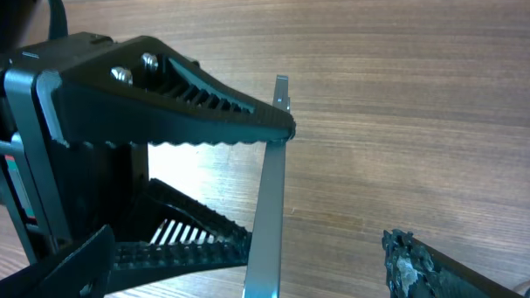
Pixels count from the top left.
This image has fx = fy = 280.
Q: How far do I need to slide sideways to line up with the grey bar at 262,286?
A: right 0.3 cm
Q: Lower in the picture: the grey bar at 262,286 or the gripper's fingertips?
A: the grey bar at 262,286
